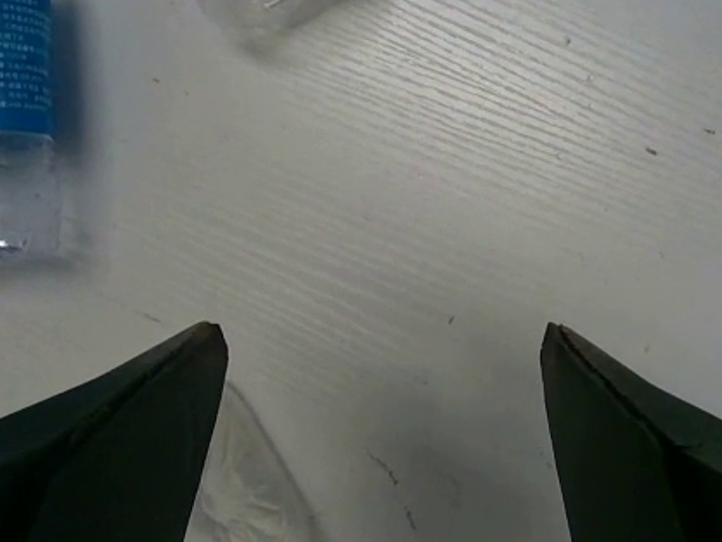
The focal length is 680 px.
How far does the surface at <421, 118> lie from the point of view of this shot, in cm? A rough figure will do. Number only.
26

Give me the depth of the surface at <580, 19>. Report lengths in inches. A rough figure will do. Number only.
10

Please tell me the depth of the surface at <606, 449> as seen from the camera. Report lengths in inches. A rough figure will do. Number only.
4

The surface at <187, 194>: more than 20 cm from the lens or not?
yes

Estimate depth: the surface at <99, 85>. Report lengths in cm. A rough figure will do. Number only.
28

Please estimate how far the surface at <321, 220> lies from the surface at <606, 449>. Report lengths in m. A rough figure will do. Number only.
0.18

